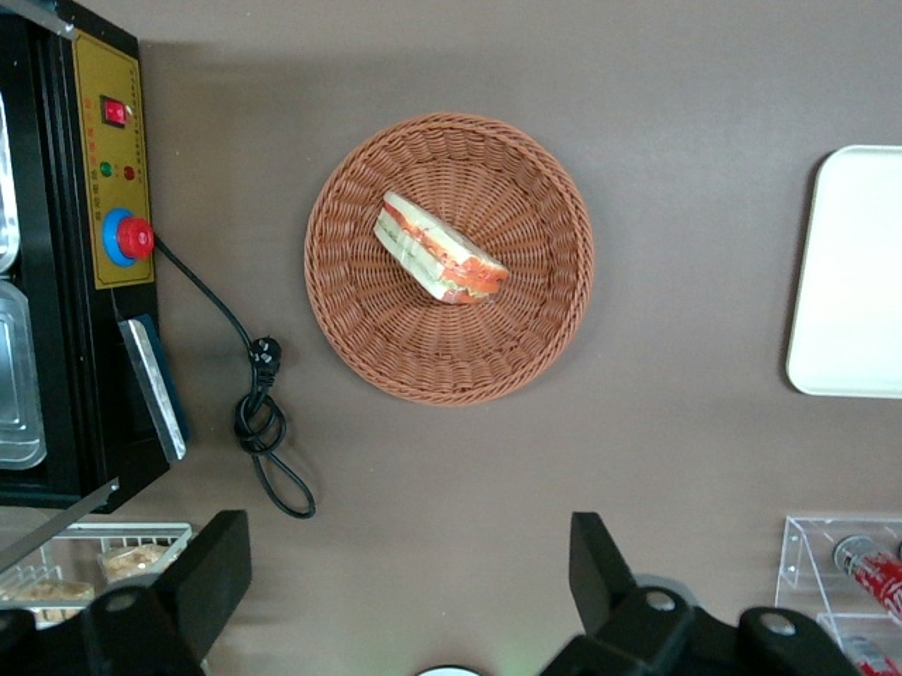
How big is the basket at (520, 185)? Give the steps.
Actual span ≈ 29.5 cm
Opposite edges: (303, 259), (594, 259)
Span in the image = 594 - 303 = 291 px
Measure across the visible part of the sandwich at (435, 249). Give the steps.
Actual span ≈ 5.8 cm
Opposite edges: (414, 280), (451, 228)
Span in the image = √((451 - 414)² + (280 - 228)²) = 64 px
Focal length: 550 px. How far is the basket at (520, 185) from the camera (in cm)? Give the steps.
Distance = focal length · actual span / span in the image = 550 · 29.5 / 291 = 55.8 cm
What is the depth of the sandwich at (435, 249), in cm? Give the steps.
Distance = focal length · actual span / span in the image = 550 · 5.8 / 64 = 49.8 cm
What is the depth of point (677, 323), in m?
0.61
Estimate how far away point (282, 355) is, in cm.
64.0
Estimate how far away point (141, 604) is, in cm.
10.3
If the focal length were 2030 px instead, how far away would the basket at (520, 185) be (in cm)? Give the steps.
Distance = focal length · actual span / span in the image = 2030 · 29.5 / 291 = 205.8 cm
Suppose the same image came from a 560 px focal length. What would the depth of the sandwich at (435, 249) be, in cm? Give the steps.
Distance = focal length · actual span / span in the image = 560 · 5.8 / 64 = 50.8 cm
